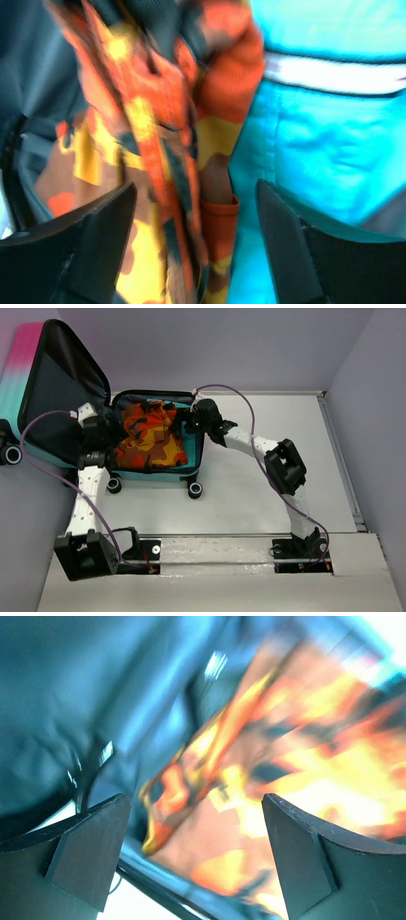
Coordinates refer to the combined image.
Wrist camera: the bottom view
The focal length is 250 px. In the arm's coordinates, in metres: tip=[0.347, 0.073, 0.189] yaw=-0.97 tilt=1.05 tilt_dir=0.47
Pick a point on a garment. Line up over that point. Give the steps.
Garment: pixel (304, 761)
Going straight down, the gripper lands at: (177, 802)
Error right in the image: about 0.121 m
Error up in the image: about 0.038 m
Image right, in the arm's axes = (cos(yaw), sin(yaw)) = (cos(-0.97), sin(-0.97)) = (0.565, -0.825)
Image up, in the arm's axes = (-sin(yaw), cos(yaw)) = (0.825, 0.565)
Move = error right * image right + error up * image up = 0.121 * (0.565, -0.825) + 0.038 * (0.825, 0.565) = (0.100, -0.078) m
Target = tip + move = (0.347, 0.073) + (0.100, -0.078) = (0.447, -0.005) m
Distance to move = sqrt(0.100^2 + (-0.078)^2) = 0.127 m
Already lined up (within 0.02 m)? 0.127 >= 0.02, so no
